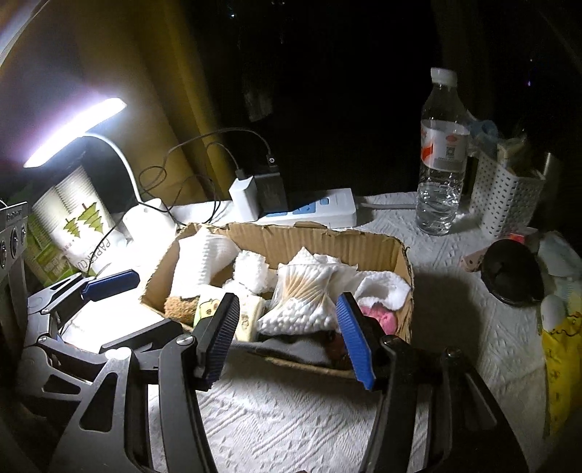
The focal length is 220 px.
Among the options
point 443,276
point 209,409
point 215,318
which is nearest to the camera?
point 215,318

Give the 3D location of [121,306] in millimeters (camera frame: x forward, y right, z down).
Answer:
(274, -268, 111)

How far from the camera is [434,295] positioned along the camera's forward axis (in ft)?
0.688

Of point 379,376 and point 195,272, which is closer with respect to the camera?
point 379,376

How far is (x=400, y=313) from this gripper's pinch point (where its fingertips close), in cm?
9.8

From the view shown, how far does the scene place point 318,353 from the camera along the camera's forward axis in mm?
155

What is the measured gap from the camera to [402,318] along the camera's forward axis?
151mm

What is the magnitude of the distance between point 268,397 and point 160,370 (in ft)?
0.512

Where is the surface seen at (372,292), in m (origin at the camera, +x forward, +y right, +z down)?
(0.182, 0.074, 0.049)

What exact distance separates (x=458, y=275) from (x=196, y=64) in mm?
604

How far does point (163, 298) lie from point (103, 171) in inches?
17.56

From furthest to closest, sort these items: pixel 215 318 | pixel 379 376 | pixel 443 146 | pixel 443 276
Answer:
1. pixel 443 276
2. pixel 443 146
3. pixel 215 318
4. pixel 379 376

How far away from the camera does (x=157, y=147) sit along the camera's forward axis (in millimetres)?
424

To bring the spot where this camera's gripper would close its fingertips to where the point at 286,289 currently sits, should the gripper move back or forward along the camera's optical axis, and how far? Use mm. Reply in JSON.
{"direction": "forward", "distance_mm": 73}

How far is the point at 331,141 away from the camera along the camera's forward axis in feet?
1.623

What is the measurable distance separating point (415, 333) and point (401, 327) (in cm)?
6.3

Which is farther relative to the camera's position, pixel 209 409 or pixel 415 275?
pixel 415 275

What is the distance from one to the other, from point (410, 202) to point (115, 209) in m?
0.706

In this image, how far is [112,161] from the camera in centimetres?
42.1

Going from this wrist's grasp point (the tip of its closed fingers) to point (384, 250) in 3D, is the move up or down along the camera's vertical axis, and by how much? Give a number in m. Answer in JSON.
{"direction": "up", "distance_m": 0.024}

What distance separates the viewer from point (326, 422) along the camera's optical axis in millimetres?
142

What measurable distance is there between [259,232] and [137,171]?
42.3 cm

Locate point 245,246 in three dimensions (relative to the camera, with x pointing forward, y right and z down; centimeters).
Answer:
(27.2, -5.3, 1.1)

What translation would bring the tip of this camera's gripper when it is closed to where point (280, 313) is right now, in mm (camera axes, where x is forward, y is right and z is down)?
(45, -8, 25)

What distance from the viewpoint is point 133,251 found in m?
0.373

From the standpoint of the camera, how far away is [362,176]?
0.546 m

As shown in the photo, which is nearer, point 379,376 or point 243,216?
point 379,376
